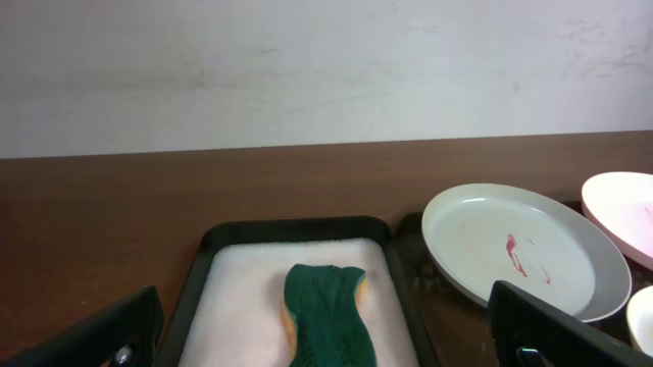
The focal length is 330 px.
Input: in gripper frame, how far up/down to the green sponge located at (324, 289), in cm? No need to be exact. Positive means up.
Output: -13
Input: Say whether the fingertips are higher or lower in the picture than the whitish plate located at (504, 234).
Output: lower
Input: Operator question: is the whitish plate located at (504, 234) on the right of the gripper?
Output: yes
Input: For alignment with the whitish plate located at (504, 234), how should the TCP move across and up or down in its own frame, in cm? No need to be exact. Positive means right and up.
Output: [20, -14]
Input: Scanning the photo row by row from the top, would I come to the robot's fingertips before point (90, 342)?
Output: yes
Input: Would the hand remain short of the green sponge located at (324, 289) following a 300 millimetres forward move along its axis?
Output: no
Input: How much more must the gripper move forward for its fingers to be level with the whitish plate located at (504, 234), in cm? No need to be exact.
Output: 23
